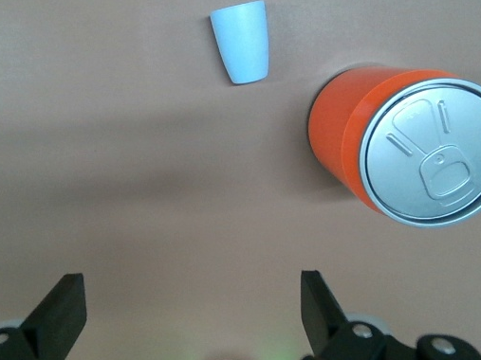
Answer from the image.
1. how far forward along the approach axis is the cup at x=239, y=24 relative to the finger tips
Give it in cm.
36.0
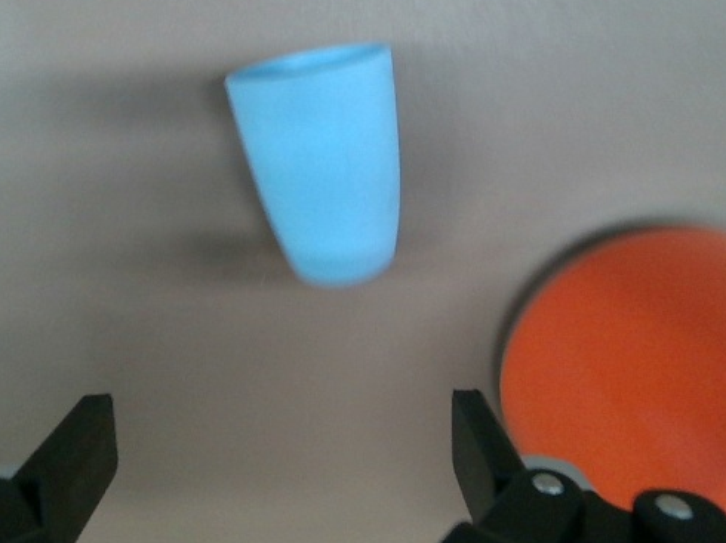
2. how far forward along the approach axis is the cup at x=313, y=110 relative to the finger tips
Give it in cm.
9.0
